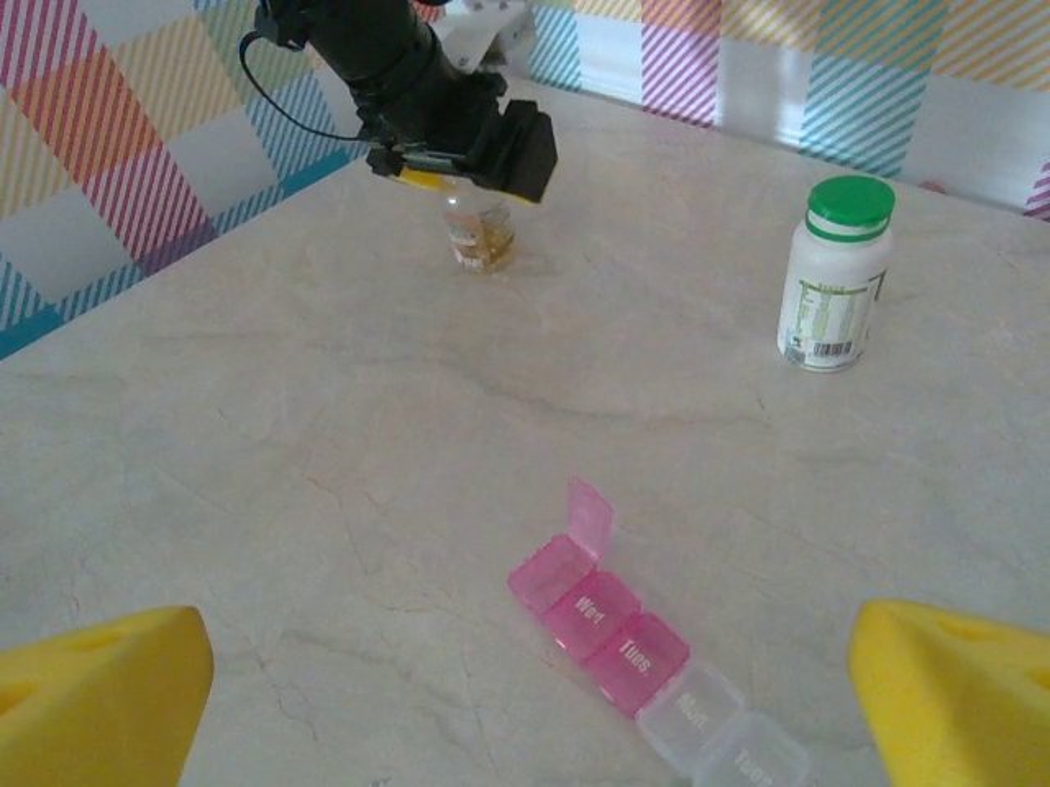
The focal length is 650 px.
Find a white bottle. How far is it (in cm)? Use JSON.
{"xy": [844, 238], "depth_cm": 32.1}
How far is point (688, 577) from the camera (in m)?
0.318
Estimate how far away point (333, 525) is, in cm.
37.7
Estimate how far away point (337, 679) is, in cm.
31.4
